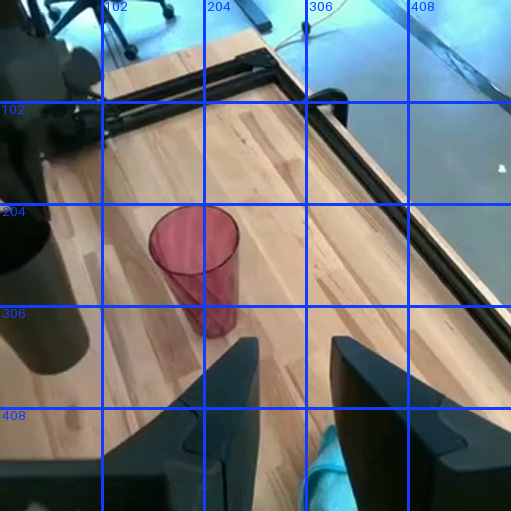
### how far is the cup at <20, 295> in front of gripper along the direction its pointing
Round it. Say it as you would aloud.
Nine inches.

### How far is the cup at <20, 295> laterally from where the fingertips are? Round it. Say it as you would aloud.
Seven inches left.

